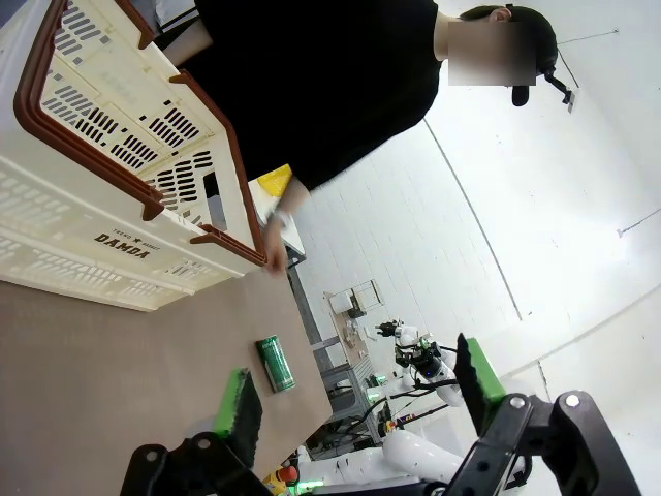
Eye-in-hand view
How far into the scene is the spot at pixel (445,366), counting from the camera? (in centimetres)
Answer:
around 118.9 centimetres
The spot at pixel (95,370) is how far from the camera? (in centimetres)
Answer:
around 36.5 centimetres
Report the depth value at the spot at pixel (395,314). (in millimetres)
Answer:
around 4394 millimetres
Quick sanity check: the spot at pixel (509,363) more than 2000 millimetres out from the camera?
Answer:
yep
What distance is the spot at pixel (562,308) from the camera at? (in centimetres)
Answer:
around 385.2 centimetres
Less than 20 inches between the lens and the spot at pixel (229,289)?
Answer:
nope
